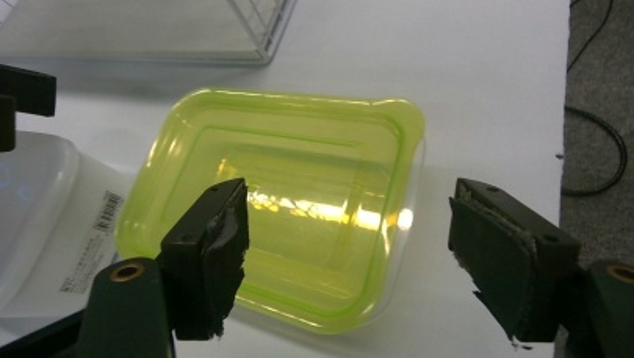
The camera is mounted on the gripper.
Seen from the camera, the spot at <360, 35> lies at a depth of 0.26 meters.
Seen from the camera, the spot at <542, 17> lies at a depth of 0.22 meters.
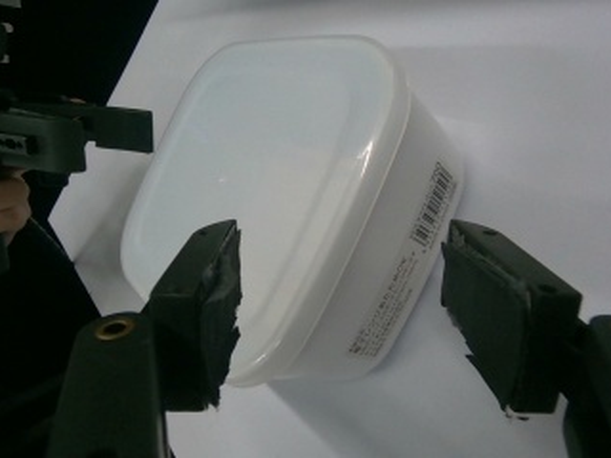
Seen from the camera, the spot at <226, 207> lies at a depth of 0.14 meters.
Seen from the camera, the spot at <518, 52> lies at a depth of 0.16 meters.
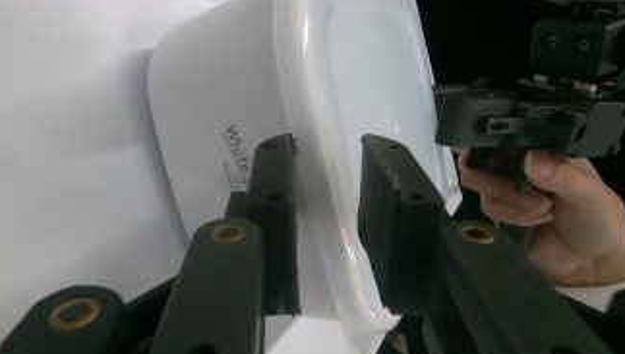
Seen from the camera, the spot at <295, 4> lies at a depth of 0.11 meters.
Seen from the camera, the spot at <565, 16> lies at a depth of 0.25 meters.
